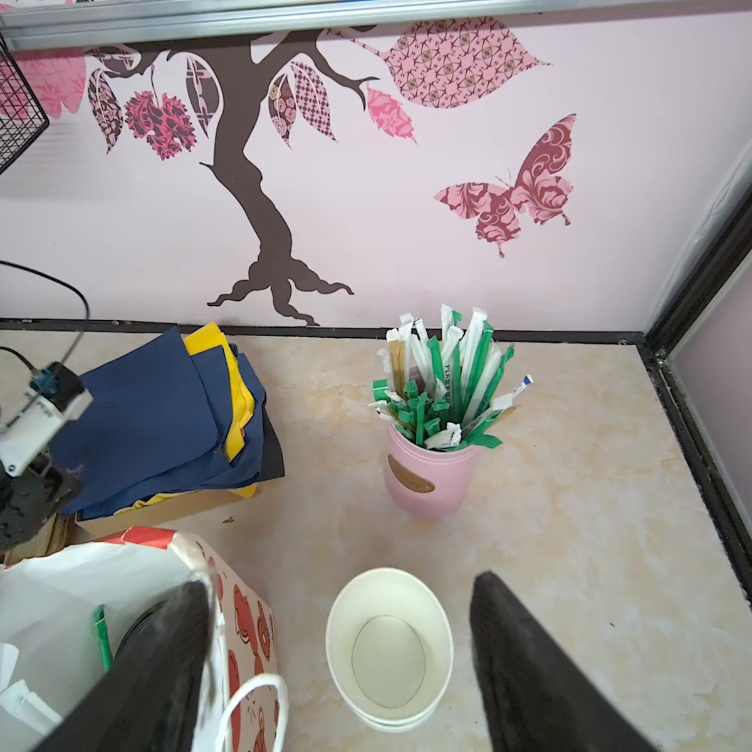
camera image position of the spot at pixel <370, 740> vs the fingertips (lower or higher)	lower
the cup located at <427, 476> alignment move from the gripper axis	right: 3.8 in; down: 8.2 in
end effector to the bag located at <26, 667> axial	3.7 in
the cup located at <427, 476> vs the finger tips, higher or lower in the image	higher
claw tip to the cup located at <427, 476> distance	13.9 in
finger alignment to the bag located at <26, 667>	left: 7.6 in; down: 7.7 in
